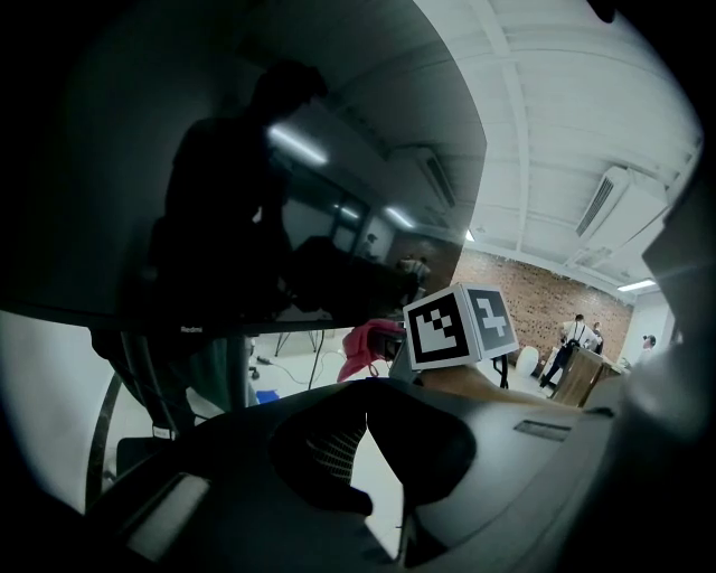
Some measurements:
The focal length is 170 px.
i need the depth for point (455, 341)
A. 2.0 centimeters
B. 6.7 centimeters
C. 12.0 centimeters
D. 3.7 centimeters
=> C. 12.0 centimeters
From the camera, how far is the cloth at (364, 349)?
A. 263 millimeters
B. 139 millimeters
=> A. 263 millimeters
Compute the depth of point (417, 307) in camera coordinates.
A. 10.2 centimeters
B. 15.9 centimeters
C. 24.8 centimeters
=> B. 15.9 centimeters
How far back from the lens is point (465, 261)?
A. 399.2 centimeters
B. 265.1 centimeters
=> A. 399.2 centimeters
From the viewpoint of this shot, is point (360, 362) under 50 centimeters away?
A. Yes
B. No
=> A. Yes
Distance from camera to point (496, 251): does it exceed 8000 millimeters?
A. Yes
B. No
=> B. No
